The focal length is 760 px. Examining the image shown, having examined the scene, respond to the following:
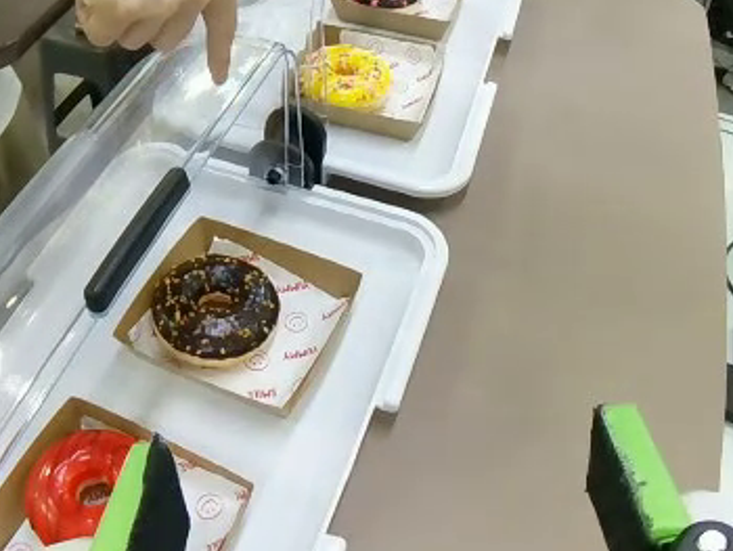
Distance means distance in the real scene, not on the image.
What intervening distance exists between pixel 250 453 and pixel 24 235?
0.208 metres

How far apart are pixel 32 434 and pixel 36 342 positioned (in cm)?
16.9

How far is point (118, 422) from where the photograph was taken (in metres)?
0.476

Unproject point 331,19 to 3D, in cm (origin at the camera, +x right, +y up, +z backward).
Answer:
(-3.7, 28.5, -81.6)

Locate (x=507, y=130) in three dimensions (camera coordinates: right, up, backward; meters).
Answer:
(0.141, 0.142, -0.737)

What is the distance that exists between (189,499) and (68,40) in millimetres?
1431

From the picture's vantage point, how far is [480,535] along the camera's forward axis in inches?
19.10

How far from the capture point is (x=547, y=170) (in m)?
0.705

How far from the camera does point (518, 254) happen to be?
63.9cm

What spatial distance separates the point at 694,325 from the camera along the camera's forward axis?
1.992 ft

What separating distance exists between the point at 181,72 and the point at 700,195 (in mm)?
512

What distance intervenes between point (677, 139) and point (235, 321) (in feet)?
1.677

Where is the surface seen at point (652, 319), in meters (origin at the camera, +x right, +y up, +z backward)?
(0.240, -0.039, -0.608)

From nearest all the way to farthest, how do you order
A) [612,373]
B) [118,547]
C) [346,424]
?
[118,547] < [346,424] < [612,373]

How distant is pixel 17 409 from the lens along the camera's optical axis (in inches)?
12.37

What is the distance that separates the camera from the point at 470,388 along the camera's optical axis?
21.81 inches

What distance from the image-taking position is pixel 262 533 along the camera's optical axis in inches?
18.29

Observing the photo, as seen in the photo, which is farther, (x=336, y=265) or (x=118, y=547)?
(x=336, y=265)

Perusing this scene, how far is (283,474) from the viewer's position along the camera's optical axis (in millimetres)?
492

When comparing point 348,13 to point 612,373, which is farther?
point 348,13

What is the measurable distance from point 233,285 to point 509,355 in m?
0.216

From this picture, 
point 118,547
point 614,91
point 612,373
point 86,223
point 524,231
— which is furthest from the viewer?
point 614,91

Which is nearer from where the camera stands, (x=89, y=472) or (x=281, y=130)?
(x=89, y=472)
